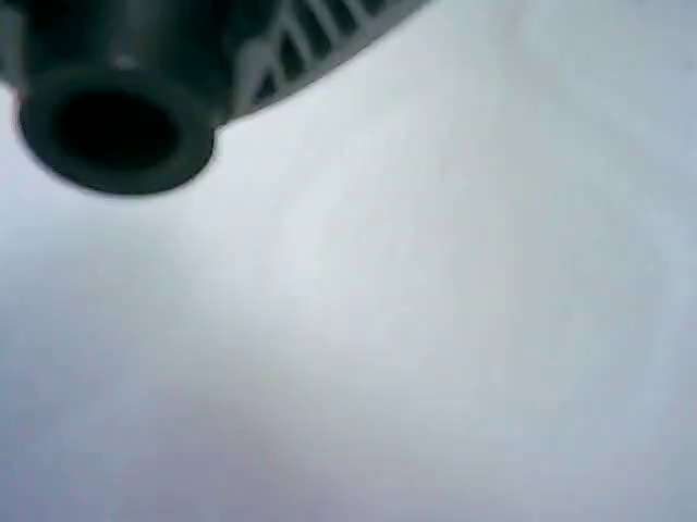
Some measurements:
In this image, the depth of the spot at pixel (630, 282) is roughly 170 mm.
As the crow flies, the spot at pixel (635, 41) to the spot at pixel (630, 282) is 79 mm.
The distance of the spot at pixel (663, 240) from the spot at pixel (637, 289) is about 20 mm.
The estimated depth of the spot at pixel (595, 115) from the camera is 142 mm.
